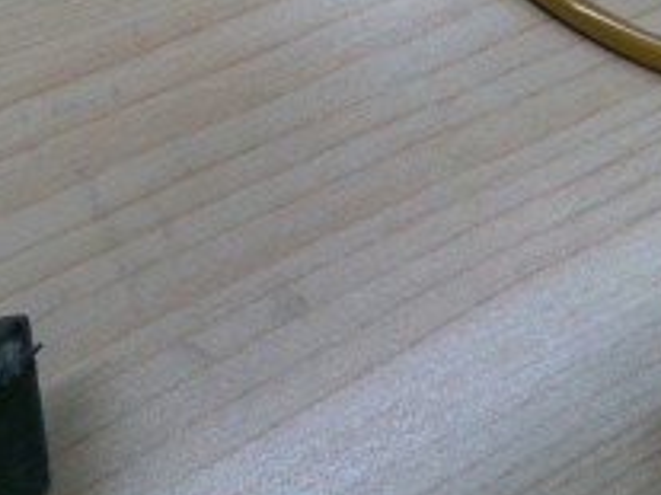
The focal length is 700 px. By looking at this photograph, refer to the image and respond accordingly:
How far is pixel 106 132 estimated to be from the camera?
15.4 centimetres

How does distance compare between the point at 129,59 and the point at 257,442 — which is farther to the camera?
the point at 129,59

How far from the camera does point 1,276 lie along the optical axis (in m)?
0.139

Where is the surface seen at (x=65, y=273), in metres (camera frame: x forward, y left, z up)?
(0.140, 0.054, -0.005)

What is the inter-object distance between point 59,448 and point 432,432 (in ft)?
0.233

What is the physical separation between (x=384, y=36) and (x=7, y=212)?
94 mm

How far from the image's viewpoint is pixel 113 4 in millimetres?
169

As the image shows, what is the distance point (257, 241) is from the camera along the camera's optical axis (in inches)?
5.73

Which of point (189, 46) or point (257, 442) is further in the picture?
point (189, 46)

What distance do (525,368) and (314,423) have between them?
0.044 metres

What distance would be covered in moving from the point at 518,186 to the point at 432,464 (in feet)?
0.209

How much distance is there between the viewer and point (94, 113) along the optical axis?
155mm

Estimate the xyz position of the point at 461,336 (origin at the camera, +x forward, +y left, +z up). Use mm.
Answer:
(140, -26, -18)

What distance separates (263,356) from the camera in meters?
0.136

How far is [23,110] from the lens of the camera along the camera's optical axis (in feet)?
0.507

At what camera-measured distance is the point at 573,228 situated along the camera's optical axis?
5.97 inches

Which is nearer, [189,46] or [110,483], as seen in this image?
[110,483]

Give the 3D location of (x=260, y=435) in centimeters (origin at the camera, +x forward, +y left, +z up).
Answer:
(13.0, 1.3, -3.6)

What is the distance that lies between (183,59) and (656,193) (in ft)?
0.363

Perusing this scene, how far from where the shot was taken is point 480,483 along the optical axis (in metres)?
0.129

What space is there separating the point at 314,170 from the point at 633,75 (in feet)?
0.265
